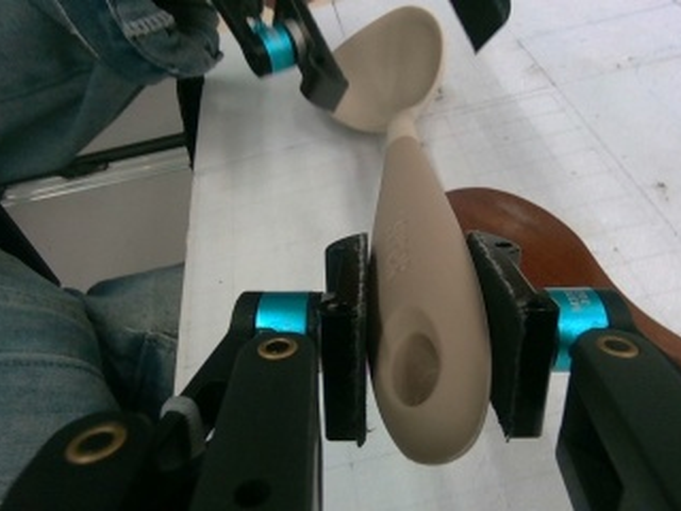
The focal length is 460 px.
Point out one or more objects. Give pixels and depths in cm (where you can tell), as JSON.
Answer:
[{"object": "dark wooden rice spoon", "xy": [545, 250], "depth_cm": 20.8}, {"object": "cream plastic spoon", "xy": [403, 224]}]

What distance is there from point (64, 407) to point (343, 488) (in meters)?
0.149

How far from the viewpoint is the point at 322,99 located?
0.524 feet

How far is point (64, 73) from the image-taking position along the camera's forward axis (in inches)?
11.78

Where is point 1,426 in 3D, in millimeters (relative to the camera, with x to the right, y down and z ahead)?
(-158, 80, 227)

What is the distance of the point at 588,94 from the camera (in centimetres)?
28.7

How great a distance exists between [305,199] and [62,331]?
0.151 meters

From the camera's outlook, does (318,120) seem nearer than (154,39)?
No

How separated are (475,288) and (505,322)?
0.40 inches

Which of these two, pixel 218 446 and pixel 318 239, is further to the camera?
pixel 318 239

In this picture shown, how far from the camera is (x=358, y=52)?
290mm

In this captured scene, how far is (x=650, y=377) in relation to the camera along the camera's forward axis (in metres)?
0.058

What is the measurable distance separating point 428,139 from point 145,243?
3.760ft

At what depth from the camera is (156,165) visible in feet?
4.855

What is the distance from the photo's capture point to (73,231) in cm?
136.6

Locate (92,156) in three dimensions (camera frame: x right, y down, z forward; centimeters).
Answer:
(-78.8, -31.6, 152.6)

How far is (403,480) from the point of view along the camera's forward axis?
17.3cm

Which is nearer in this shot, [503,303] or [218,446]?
[218,446]
